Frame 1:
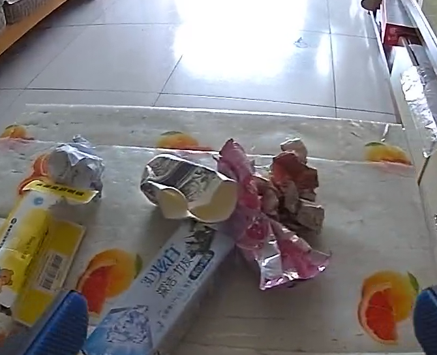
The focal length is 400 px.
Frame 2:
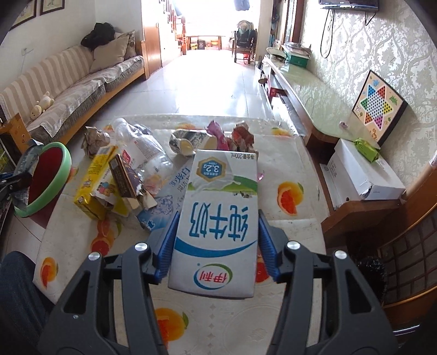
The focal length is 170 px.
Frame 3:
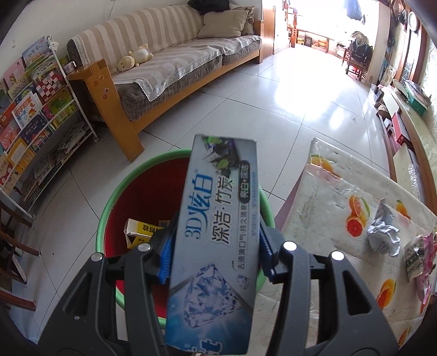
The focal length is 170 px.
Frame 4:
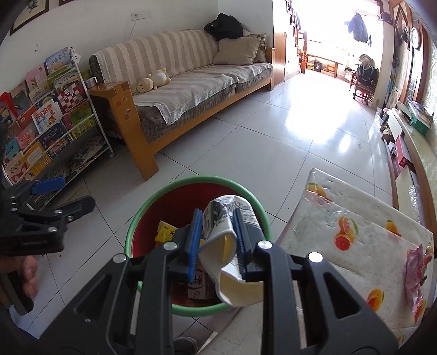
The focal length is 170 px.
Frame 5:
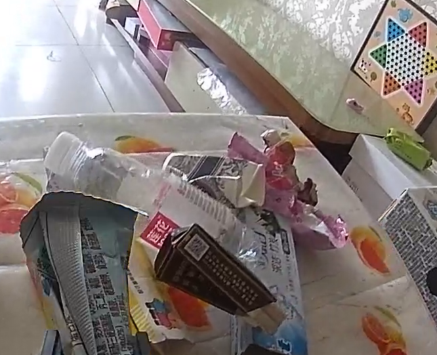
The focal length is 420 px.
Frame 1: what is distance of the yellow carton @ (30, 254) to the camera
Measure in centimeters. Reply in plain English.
Approximately 30.3cm.
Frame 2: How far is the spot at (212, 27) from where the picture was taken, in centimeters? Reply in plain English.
312.1cm or so.
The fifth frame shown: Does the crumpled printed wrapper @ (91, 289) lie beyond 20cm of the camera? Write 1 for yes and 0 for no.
0
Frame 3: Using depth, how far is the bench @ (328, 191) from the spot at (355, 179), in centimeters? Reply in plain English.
Around 8.0cm, point to point.
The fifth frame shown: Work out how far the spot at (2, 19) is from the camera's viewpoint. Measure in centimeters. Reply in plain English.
I'd estimate 171.5cm.
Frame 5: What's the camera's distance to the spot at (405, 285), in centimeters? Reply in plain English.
Around 42.8cm.
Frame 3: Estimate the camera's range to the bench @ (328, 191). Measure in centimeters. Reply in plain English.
About 22.5cm.
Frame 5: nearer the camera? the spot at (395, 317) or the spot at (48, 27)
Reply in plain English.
Going with the spot at (395, 317).
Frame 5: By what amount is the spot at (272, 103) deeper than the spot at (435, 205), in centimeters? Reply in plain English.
Looks like 65.1cm.
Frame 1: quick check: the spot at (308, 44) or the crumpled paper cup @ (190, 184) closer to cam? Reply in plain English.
I'd say the crumpled paper cup @ (190, 184).
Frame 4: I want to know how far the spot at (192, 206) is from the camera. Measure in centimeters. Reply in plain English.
Estimated at 34.7cm.
